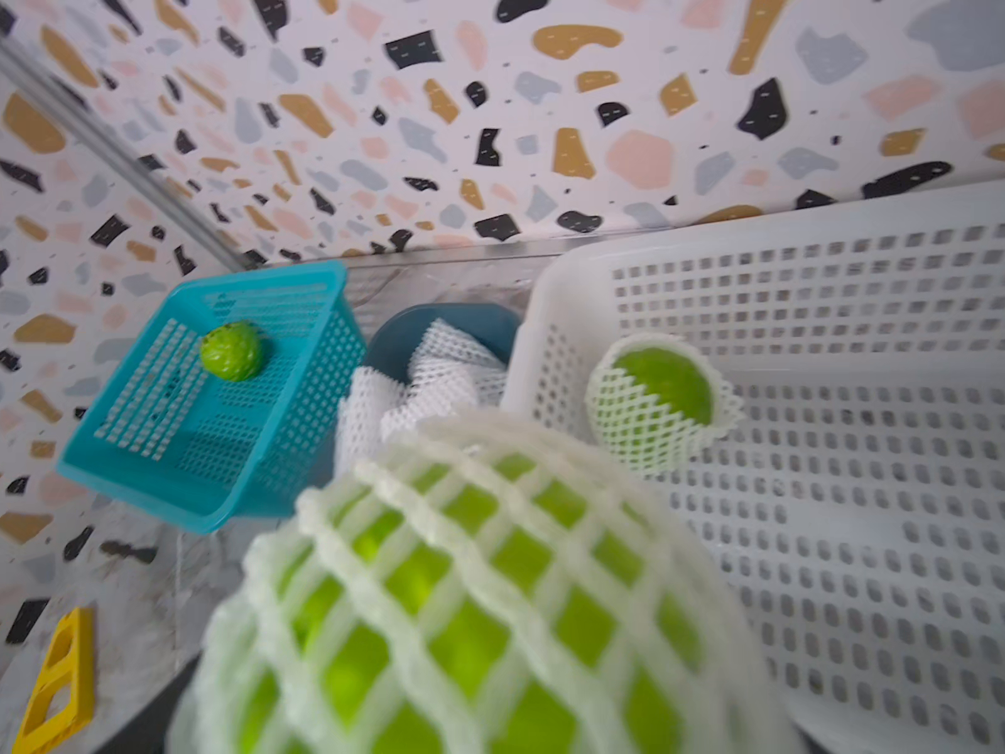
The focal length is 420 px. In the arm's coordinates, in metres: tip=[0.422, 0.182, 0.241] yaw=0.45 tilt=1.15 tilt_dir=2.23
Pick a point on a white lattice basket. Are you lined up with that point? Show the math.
White lattice basket: at (876, 509)
Going straight down, the gripper lands at: (615, 679)
Error right in the image ≈ 0.158 m
Error up in the image ≈ 0.072 m
Image right, in the arm's axes = (cos(yaw), sin(yaw)) = (cos(0.45), sin(0.45)) = (0.900, 0.435)
Image up, in the arm's axes = (-sin(yaw), cos(yaw)) = (-0.435, 0.900)
Move = error right · image right + error up · image up = 0.158 · (0.900, 0.435) + 0.072 · (-0.435, 0.900) = (0.111, 0.134) m
New position = tip + move = (0.422, 0.182) + (0.111, 0.134) = (0.533, 0.316) m
Length of the move = √(0.111² + 0.134²) = 0.174 m
Lined up (within 0.02 m)? 0.174 ≥ 0.02, so no
